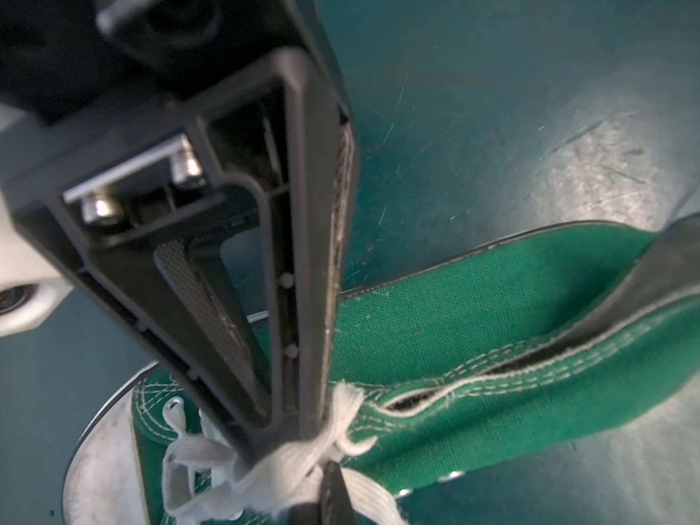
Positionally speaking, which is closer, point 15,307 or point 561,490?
point 15,307

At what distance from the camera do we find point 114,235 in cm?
6.2

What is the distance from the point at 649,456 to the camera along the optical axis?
0.131m

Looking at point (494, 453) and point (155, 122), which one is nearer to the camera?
point (155, 122)

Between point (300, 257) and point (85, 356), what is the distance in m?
0.203

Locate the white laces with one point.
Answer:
[292,461]

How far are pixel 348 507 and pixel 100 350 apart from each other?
186 mm

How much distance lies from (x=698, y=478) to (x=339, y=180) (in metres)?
0.166

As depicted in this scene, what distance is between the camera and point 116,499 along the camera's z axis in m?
0.123

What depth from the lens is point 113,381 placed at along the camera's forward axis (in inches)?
6.95

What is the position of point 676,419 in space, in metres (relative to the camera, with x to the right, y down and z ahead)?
(0.121, 0.055, 0.131)

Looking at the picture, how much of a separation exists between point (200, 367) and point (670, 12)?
8.69 inches

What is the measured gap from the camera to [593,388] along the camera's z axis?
94 mm

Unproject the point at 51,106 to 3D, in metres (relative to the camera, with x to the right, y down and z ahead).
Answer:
(-0.052, -0.025, 0.054)

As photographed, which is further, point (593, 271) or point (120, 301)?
point (593, 271)

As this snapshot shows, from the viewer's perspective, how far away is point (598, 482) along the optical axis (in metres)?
0.132

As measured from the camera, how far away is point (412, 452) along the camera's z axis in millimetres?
103

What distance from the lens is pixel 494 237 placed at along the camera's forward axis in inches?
6.03
